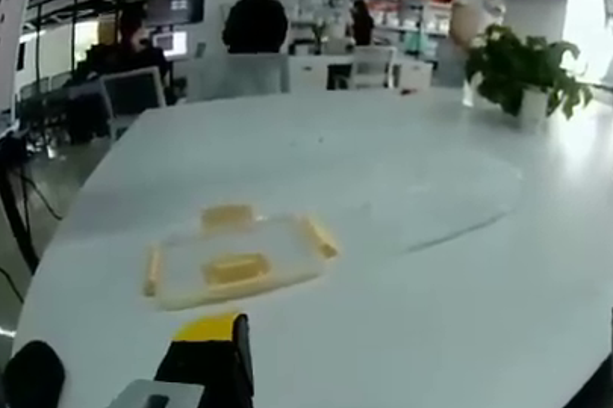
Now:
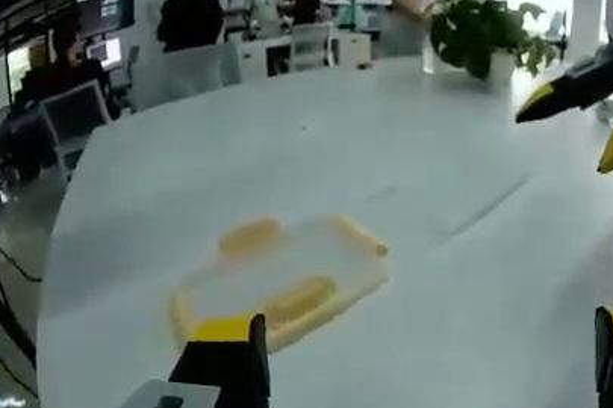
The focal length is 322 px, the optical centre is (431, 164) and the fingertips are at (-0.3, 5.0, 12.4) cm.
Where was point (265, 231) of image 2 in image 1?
[239, 215]
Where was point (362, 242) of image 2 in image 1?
[316, 240]
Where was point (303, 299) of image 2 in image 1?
[236, 267]
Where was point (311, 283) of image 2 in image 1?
[246, 255]
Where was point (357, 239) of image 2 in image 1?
[313, 237]
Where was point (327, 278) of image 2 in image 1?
[263, 257]
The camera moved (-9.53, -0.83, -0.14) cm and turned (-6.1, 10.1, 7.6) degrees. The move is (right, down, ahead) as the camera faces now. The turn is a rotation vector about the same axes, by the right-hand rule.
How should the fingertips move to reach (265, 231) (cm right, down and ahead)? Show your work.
In image 1: (239, 215)
Lens distortion: too large to triangulate
Estimated depth ≈ 25.9 cm
Right of the camera ≈ -15.0 cm
Down from the camera ≈ 6.1 cm
Offset = (right, down, depth) − fingertips = (-15.0, 6.1, 25.9) − (-0.3, 5.0, 12.4) = (-14.7, 1.1, 13.5) cm
Between the fingers? no
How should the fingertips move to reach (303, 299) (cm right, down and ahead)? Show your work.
In image 1: (236, 267)
Lens distortion: too large to triangulate
Estimated depth ≈ 19.5 cm
Right of the camera ≈ -8.8 cm
Down from the camera ≈ 9.3 cm
Offset = (right, down, depth) − fingertips = (-8.8, 9.3, 19.5) − (-0.3, 5.0, 12.4) = (-8.5, 4.3, 7.1) cm
Between the fingers? no
